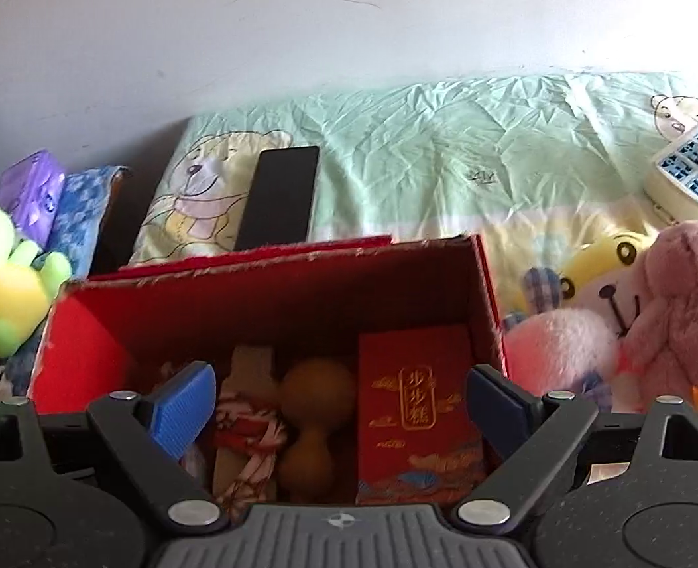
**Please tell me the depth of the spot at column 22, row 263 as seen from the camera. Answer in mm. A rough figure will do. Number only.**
474

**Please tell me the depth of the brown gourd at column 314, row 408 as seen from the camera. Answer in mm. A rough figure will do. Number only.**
328

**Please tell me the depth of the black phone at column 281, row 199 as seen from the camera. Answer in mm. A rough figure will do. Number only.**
507

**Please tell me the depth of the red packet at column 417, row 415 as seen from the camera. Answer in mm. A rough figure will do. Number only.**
316

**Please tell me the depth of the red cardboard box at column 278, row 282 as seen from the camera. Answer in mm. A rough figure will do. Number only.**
319

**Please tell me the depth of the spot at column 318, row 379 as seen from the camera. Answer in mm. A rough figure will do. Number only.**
334

